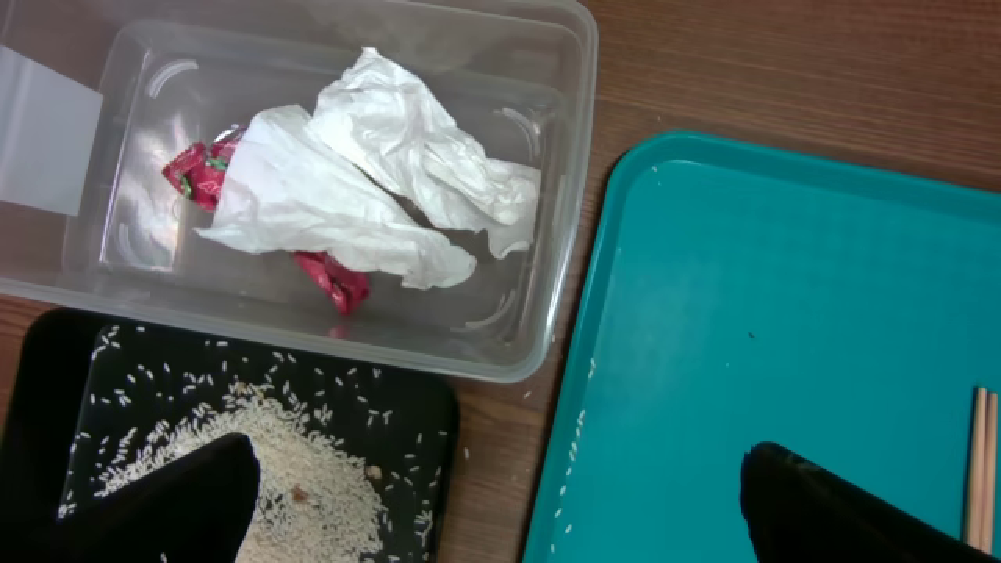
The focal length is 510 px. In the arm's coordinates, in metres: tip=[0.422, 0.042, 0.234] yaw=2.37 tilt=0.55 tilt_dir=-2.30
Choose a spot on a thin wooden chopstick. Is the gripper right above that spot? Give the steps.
Thin wooden chopstick: pixel (978, 440)
Where the gripper would land: (508, 384)
Error right in the picture ≈ 0.290 m
Error up in the picture ≈ -0.041 m
Picture right, in the arm's axes = (cos(yaw), sin(yaw)) = (cos(2.37), sin(2.37)) = (-0.717, 0.697)
Picture up, in the arm's axes = (-sin(yaw), cos(yaw)) = (-0.697, -0.717)
Move = error right × picture right + error up × picture up = 0.290 × (-0.717, 0.697) + (-0.041) × (-0.697, -0.717) = (-0.179, 0.232) m
New position = tip + move = (0.422, 0.042) + (-0.179, 0.232) = (0.243, 0.274) m
Distance to move = √((-0.179)² + 0.232²) = 0.293 m
Lined up (within 0.02 m)? 0.293 ≥ 0.02, so no
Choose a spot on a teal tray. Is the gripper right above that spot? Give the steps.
Teal tray: pixel (790, 318)
Where the gripper would land: (508, 384)
Error right in the picture ≈ 0.180 m
Error up in the picture ≈ 0.033 m
Picture right, in the arm's axes = (cos(yaw), sin(yaw)) = (cos(2.37), sin(2.37)) = (-0.717, 0.697)
Picture up, in the arm's axes = (-sin(yaw), cos(yaw)) = (-0.697, -0.717)
Move = error right × picture right + error up × picture up = 0.180 × (-0.717, 0.697) + 0.033 × (-0.697, -0.717) = (-0.152, 0.102) m
New position = tip + move = (0.422, 0.042) + (-0.152, 0.102) = (0.270, 0.144) m
Distance to move = √((-0.152)² + 0.102²) = 0.183 m
Lined up (within 0.02 m)? 0.183 ≥ 0.02, so no
